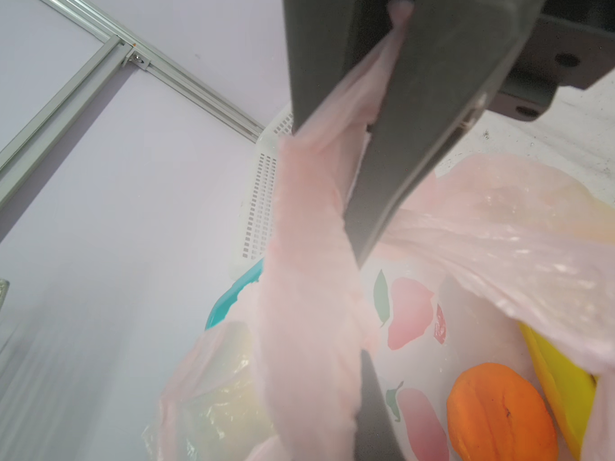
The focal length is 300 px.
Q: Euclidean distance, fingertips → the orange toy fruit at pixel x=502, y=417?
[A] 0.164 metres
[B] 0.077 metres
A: A
